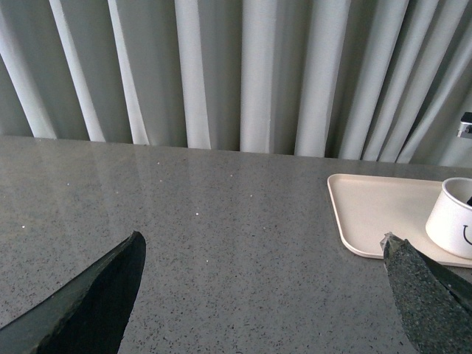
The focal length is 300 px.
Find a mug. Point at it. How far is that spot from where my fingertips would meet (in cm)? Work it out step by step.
Where the fingertips would meet: at (261, 243), depth ~ 10.2 cm
Mug: at (450, 221), depth ~ 42.2 cm
Forward = object depth - fingertip depth = 42.2 - 10.2 = 32.0 cm
Right of the fingertips ~ 30.2 cm
Down from the fingertips ~ 3.6 cm
Total distance = sqrt(forward**2 + right**2 + down**2) = sqrt(32.0**2 + 30.2**2 + 3.6**2) = 44.1 cm
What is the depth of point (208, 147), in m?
0.711
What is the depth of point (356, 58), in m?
0.585
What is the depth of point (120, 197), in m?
0.535
